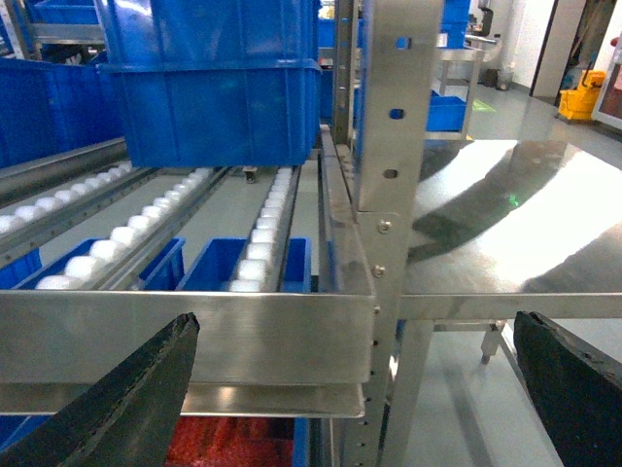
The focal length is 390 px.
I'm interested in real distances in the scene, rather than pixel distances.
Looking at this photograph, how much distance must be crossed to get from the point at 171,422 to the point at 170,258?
3.893 feet

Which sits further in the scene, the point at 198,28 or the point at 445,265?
the point at 198,28

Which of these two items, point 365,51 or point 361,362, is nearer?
point 361,362

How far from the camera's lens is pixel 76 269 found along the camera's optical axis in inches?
12.50

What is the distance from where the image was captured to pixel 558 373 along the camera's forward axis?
0.272 ft

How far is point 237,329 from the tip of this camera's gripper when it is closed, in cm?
15.1

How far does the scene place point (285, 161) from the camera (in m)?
0.672

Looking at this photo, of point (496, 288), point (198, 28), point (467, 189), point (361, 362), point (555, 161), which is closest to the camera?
point (361, 362)

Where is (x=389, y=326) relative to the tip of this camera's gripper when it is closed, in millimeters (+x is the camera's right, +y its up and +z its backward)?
(63, -63, -296)

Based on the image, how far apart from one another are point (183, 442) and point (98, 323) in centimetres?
53.9

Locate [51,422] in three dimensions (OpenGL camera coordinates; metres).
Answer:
(-0.043, -0.029, -0.063)

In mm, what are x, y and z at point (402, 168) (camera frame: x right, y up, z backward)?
(69, 60, -319)

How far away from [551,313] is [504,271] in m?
0.074

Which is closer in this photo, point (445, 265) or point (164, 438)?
point (164, 438)

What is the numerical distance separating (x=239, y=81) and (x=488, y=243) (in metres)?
0.449

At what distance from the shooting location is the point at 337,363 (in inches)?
9.66

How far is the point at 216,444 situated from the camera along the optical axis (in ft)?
2.216

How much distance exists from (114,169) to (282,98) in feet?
1.021

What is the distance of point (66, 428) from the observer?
63 mm

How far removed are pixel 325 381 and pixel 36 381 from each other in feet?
0.608

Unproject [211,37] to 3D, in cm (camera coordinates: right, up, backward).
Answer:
(-16.1, 31.0, -58.8)

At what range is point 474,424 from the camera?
3.693 feet

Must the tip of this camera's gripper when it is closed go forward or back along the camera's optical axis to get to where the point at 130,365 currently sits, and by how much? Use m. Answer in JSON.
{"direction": "back", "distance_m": 0.024}

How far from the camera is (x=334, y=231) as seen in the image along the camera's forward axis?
327 mm

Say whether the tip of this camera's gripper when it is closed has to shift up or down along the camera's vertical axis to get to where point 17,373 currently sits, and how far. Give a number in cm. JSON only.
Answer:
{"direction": "down", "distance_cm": 6.1}

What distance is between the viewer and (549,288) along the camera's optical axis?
46.0 cm

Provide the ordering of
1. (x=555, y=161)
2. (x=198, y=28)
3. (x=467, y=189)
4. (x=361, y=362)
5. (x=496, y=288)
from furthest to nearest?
(x=555, y=161), (x=467, y=189), (x=198, y=28), (x=496, y=288), (x=361, y=362)
